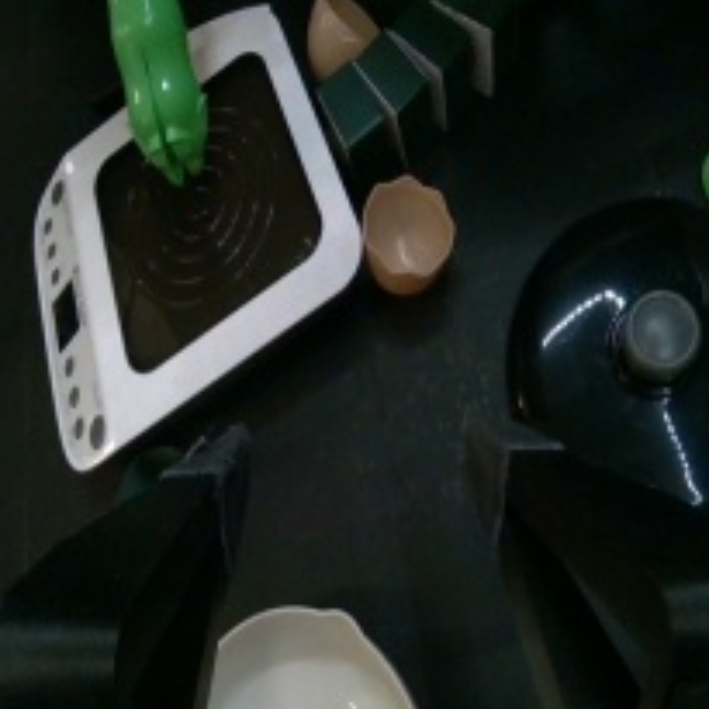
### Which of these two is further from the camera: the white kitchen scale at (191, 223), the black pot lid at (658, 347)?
The white kitchen scale

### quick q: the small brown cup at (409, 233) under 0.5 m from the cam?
Yes

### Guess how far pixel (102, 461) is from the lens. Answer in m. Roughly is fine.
0.26 m

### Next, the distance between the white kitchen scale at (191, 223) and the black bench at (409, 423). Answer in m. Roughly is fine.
0.14 m

